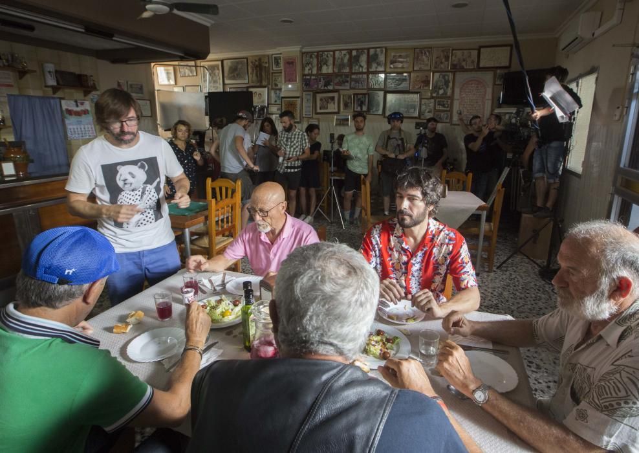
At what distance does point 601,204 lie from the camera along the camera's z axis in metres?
3.57

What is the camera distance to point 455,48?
6.62 m

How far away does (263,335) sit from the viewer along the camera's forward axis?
117 cm

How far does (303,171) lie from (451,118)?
10.4 feet

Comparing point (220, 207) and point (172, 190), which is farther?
point (172, 190)

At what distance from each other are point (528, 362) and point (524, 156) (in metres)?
3.31

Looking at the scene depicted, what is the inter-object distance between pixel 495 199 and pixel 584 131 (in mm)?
1945

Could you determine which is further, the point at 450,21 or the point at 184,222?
the point at 450,21

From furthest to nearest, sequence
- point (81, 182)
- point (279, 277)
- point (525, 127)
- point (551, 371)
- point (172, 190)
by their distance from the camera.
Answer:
1. point (525, 127)
2. point (172, 190)
3. point (551, 371)
4. point (81, 182)
5. point (279, 277)

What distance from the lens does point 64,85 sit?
5.07 meters

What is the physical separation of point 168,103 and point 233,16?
3.64 meters

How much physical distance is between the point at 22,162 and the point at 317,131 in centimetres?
424

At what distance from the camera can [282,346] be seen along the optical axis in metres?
0.76

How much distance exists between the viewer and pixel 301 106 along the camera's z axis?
7.87 m

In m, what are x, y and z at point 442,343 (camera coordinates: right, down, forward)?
(0.41, 0.39, 1.21)

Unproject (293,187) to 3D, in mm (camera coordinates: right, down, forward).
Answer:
(-408, -615, 5812)

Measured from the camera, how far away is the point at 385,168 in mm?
5980

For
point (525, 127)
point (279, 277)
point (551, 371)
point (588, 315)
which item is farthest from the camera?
point (525, 127)

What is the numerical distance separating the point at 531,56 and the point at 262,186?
21.2 ft

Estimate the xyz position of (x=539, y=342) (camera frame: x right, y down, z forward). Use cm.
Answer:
(81, 43, 134)

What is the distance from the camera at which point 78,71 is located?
5.40 m

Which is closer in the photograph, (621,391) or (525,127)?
(621,391)

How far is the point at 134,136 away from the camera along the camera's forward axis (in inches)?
77.8
